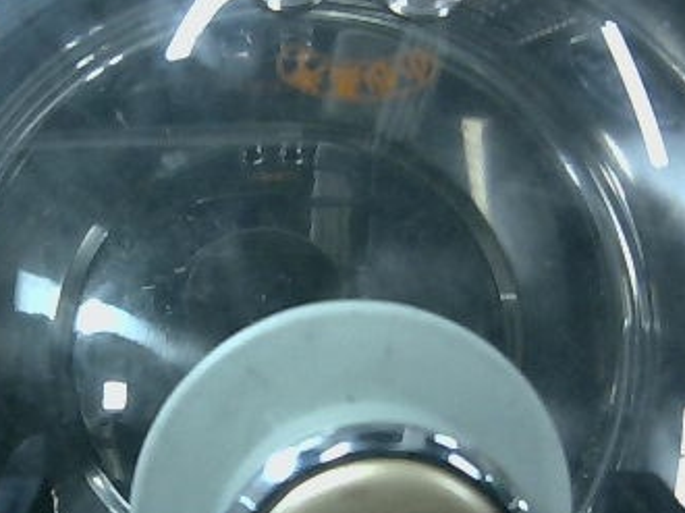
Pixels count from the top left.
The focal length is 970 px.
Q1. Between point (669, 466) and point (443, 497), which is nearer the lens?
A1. point (443, 497)

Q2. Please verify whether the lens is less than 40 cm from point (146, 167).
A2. yes

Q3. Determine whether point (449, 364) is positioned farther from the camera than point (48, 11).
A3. no

